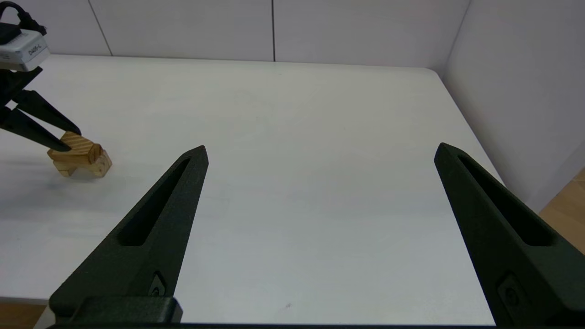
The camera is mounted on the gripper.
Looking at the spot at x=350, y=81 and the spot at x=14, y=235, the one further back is the spot at x=350, y=81.
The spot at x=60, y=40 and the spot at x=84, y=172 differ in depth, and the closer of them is the spot at x=84, y=172.
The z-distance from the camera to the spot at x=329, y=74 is 26.6in.
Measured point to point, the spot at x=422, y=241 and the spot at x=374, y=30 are 18.4in apart.
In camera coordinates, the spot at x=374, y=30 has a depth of 24.7in.
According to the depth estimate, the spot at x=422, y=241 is 14.1in from the camera.
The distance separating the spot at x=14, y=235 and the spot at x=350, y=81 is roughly 24.4in.
